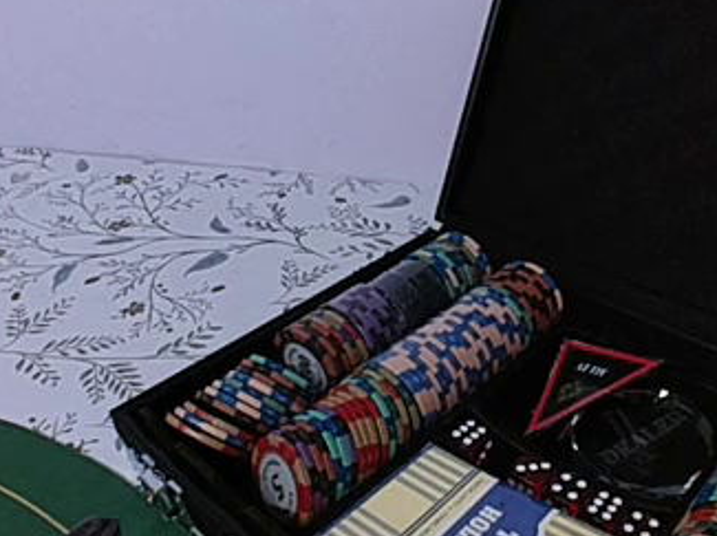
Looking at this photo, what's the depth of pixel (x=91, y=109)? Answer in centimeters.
About 59.4 cm.
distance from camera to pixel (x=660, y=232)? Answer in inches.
About 12.8 in.
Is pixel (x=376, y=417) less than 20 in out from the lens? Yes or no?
Yes.
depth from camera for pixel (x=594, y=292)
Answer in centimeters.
Roughly 34.8 cm.
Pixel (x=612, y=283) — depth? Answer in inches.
Roughly 13.4 in.
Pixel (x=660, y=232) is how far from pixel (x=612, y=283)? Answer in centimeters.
roughly 3.4 cm
